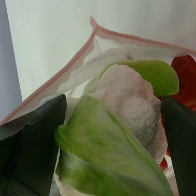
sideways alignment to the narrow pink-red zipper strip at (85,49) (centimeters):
6 left
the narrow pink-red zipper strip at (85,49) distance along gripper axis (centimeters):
22
